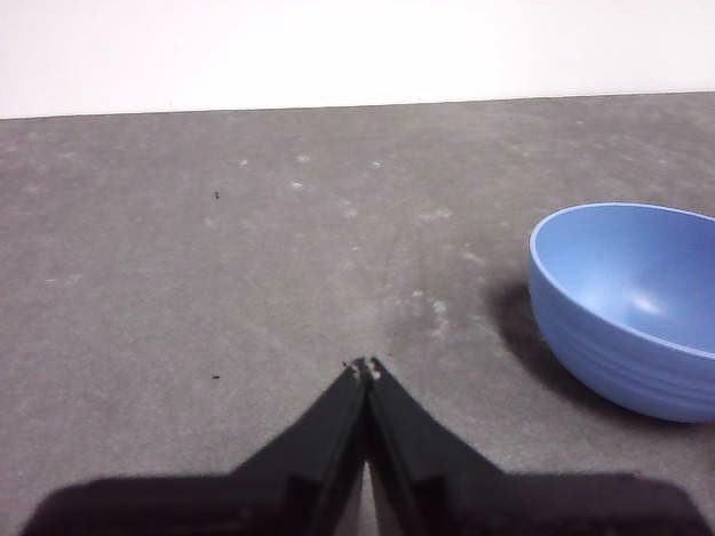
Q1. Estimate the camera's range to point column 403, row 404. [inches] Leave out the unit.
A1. 4.1

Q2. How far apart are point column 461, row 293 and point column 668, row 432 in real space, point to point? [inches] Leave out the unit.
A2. 6.0

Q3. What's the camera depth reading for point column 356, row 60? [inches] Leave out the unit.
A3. 29.7

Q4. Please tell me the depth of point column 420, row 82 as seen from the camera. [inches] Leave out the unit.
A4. 31.2

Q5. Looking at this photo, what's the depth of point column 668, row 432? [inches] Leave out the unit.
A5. 10.6

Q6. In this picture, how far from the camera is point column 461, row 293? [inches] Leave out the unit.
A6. 14.7

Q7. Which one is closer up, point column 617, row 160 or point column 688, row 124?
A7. point column 617, row 160

